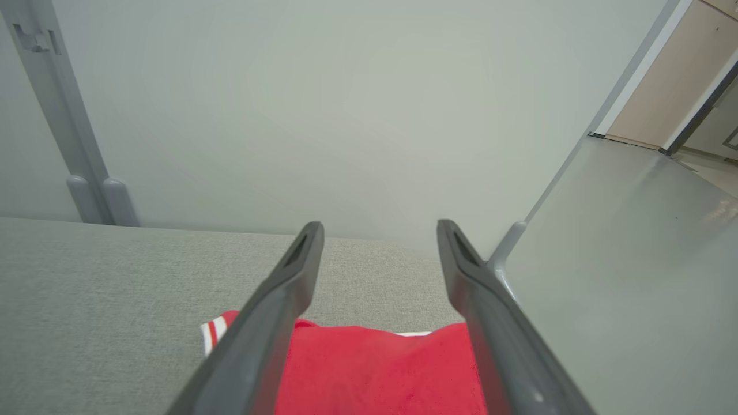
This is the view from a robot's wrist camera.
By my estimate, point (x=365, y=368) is 8.1 inches from the camera.
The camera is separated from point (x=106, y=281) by 10.0 inches.
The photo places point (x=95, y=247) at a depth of 11.2 inches.
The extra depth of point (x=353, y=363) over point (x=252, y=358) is 5.8 inches.
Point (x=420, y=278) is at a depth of 14.4 inches.
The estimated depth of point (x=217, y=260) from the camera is 12.1 inches.
